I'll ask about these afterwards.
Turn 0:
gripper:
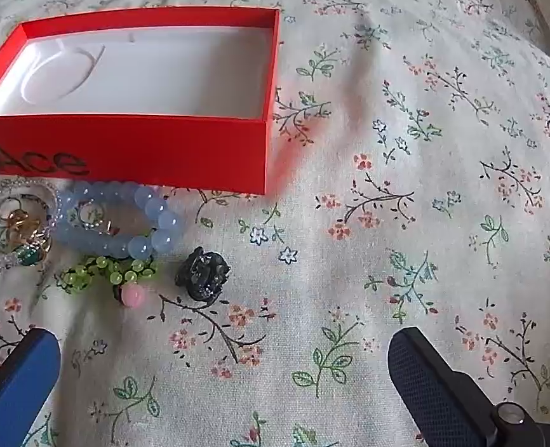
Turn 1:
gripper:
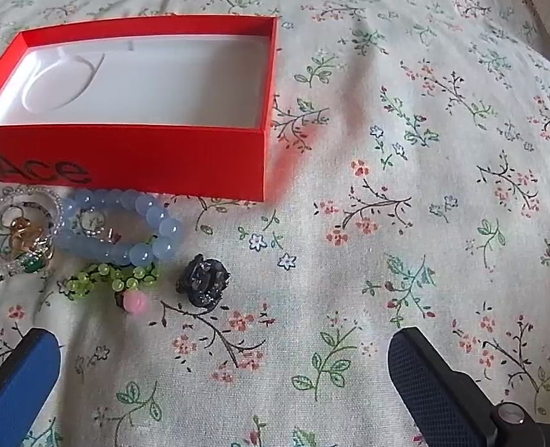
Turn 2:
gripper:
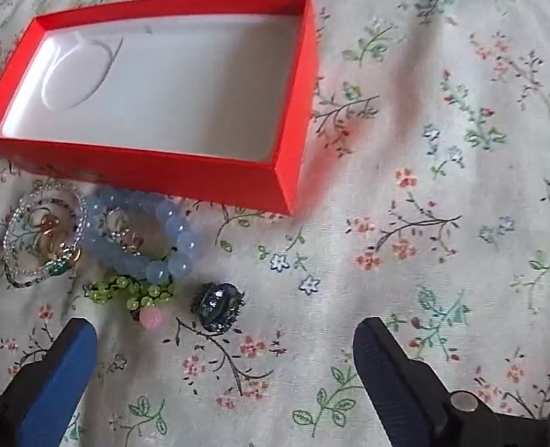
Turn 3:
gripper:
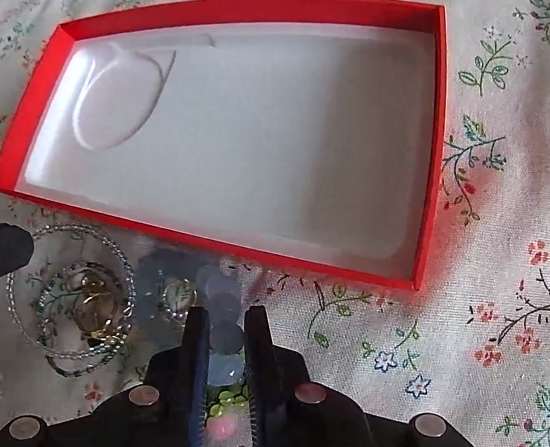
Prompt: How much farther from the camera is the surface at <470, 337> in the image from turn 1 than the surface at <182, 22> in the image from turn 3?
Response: 0.036 m

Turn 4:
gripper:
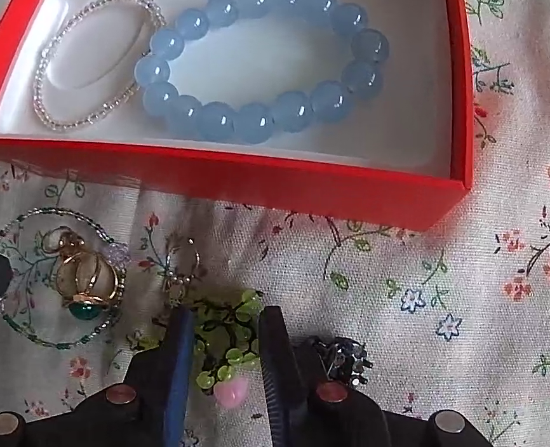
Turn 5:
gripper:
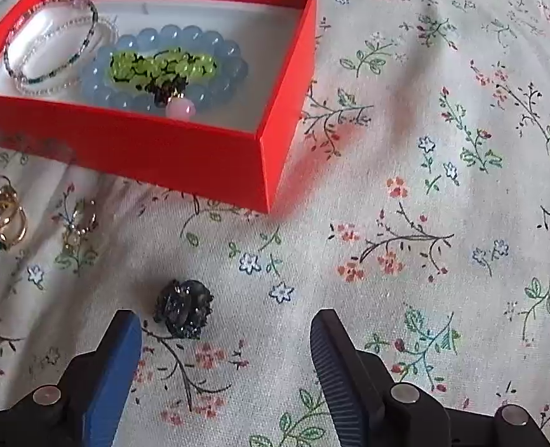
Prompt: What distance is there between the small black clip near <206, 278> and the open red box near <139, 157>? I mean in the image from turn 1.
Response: 0.068 m

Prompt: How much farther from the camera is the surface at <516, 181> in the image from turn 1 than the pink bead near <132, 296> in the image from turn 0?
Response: 0.062 m

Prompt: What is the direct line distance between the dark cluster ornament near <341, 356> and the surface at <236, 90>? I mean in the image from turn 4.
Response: 0.090 m

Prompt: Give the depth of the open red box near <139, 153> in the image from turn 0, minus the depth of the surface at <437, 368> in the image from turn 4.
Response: 0.060 m

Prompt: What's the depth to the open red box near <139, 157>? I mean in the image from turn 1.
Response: 0.182 m

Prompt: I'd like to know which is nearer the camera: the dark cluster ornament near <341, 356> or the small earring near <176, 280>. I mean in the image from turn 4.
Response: the dark cluster ornament

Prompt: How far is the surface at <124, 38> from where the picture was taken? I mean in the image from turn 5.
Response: 0.165 m

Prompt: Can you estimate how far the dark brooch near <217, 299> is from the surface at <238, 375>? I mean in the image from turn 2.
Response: 0.038 m

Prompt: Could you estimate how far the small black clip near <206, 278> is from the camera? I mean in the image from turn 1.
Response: 0.179 m

